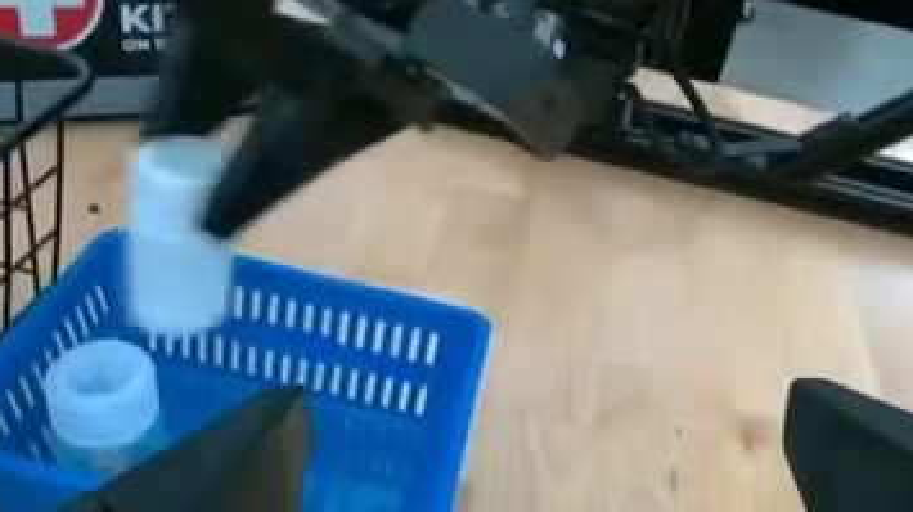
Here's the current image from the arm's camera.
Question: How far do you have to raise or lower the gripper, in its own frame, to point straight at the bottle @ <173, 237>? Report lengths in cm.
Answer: The gripper should go 2.2 centimeters down.

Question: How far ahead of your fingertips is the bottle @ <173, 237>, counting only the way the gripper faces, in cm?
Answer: About 13.9 centimeters, forward only.

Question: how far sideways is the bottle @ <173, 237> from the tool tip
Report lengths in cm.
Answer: Close to 10.0 centimeters left.

